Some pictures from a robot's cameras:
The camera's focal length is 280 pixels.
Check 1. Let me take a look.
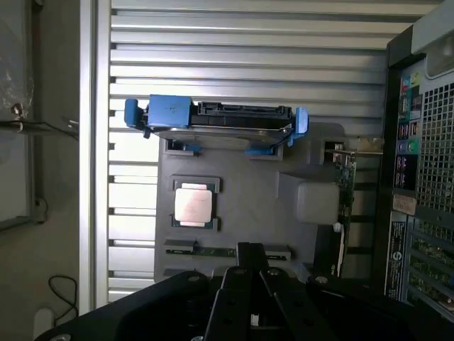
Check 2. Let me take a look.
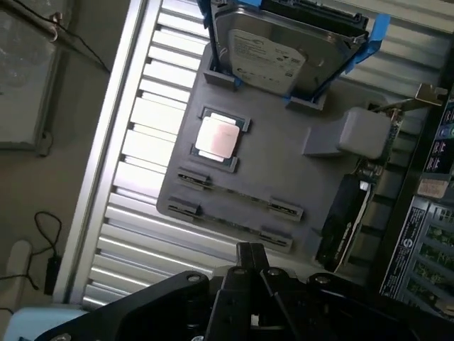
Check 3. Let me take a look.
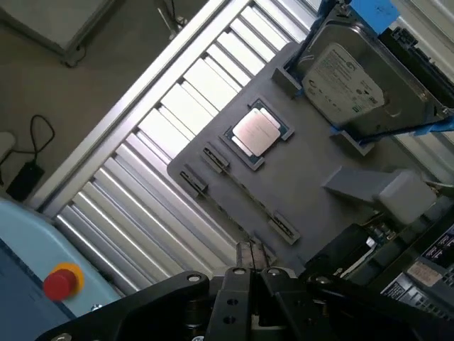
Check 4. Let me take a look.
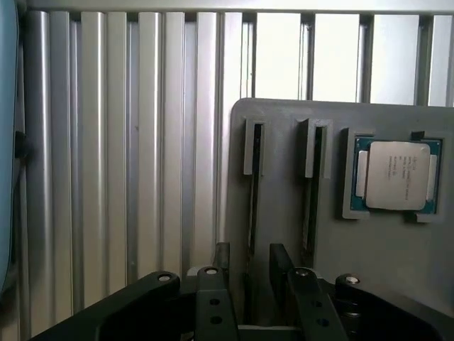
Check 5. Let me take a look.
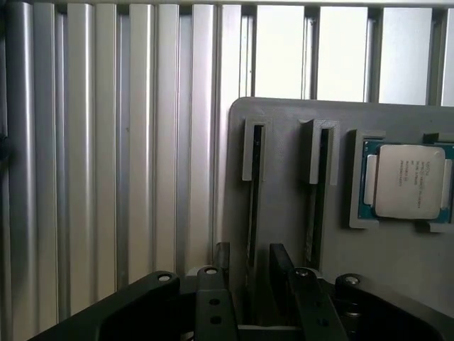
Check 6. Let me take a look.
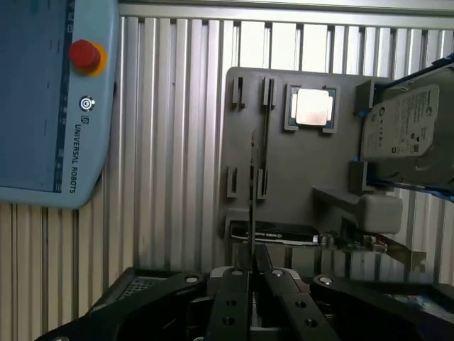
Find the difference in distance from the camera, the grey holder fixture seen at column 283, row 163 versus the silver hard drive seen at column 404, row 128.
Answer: Approx. 8.5 cm.
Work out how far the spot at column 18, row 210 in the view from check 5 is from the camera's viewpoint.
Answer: Approx. 18.5 cm.
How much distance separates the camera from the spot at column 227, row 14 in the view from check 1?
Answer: Approx. 33.0 cm.
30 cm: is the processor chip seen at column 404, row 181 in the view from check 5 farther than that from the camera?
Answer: No.
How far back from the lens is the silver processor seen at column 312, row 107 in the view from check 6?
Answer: Approx. 33.3 cm.
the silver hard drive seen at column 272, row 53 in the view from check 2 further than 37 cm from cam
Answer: No.
